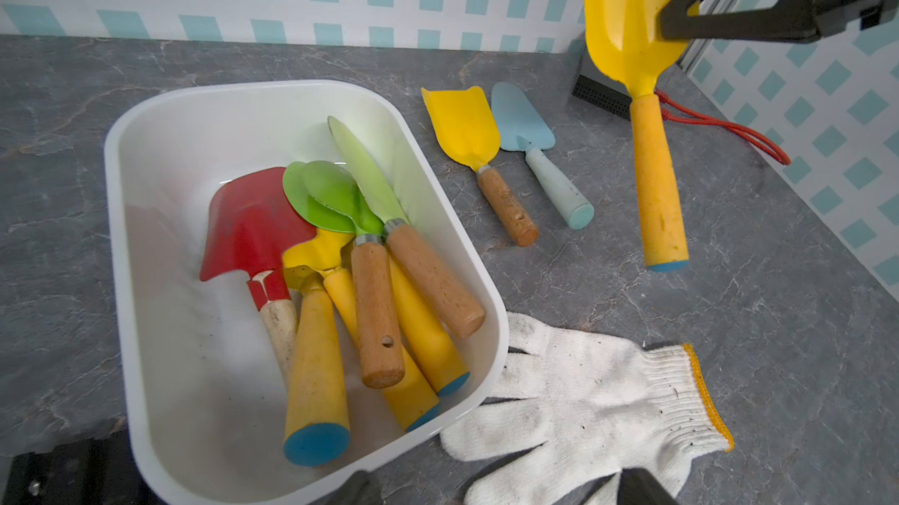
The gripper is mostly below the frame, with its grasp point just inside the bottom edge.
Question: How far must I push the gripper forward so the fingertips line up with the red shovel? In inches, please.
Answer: 5.9

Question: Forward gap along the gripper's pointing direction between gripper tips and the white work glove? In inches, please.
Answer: 4.9

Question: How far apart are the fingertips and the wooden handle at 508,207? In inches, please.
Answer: 9.0

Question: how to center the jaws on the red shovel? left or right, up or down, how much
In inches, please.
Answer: 5.8 to the left, 0.9 up

